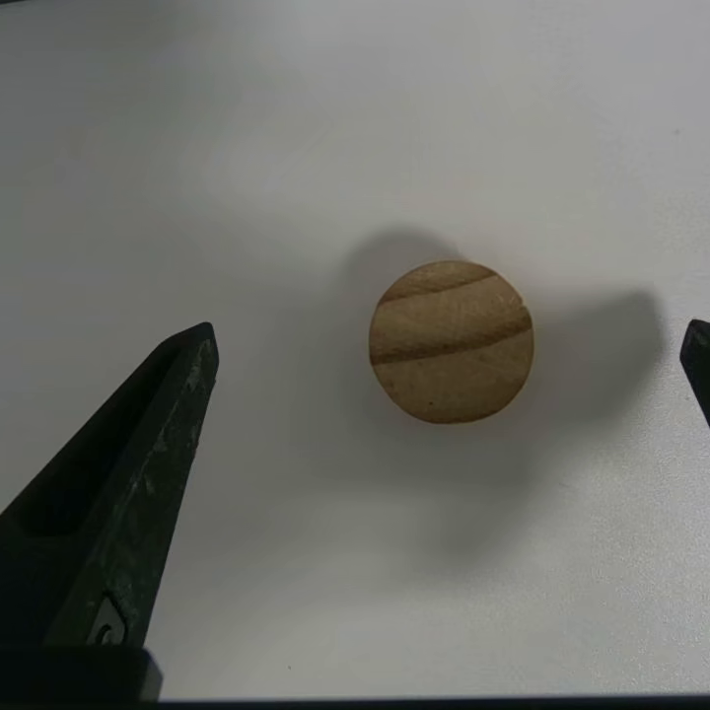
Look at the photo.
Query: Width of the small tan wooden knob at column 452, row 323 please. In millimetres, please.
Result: 32 mm
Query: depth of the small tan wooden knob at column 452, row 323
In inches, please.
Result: 4.9 in
